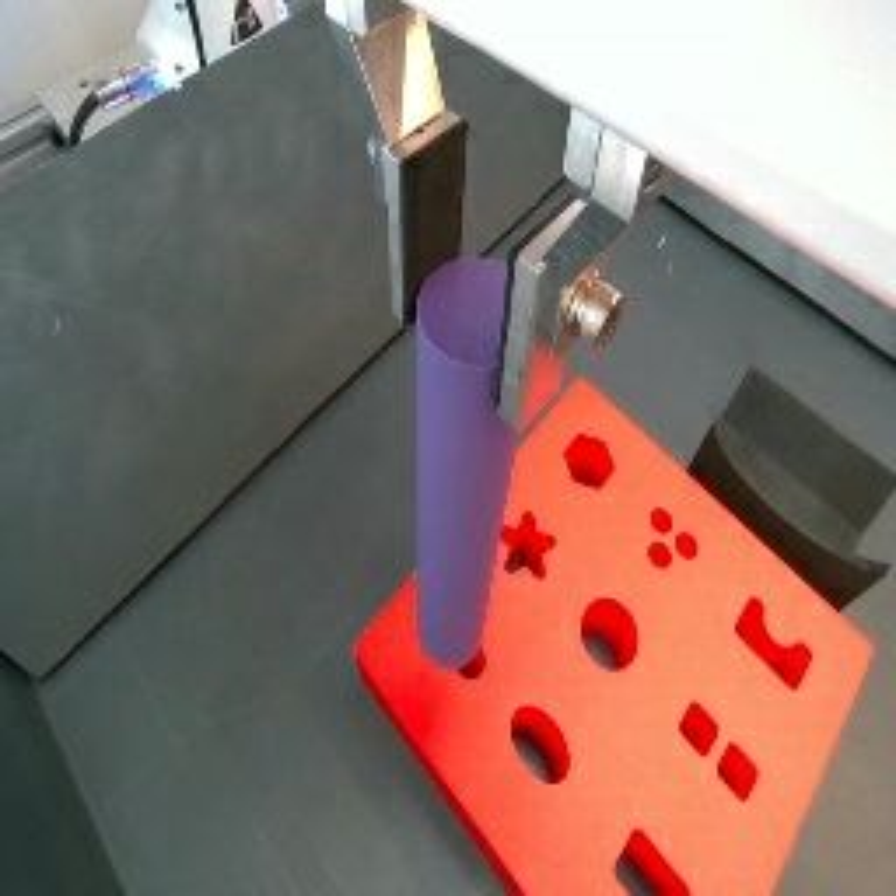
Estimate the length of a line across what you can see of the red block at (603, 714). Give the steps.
True span ≈ 23.3 cm
Edge pixels: (484, 845), (760, 543)
Span in the image = sqrt((760 - 484)^2 + (845 - 543)^2) = 409 px
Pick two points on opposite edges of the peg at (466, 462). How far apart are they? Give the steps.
True span ≈ 3.1 cm
Edge pixels: (418, 462), (509, 462)
Span in the image = 509 - 418 = 91 px
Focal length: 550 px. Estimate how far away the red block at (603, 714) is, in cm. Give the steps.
Distance = focal length * true span / span in the image = 550 * 23.3 / 409 = 31.3 cm
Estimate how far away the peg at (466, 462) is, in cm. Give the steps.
Distance = focal length * true span / span in the image = 550 * 3.1 / 91 = 18.7 cm
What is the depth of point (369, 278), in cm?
48.0
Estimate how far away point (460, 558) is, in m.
0.215
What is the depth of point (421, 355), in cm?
16.1
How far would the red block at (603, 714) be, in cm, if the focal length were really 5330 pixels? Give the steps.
Distance = focal length * true span / span in the image = 5330 * 23.3 / 409 = 303.6 cm
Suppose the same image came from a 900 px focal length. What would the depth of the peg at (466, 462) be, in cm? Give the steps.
Distance = focal length * true span / span in the image = 900 * 3.1 / 91 = 30.7 cm
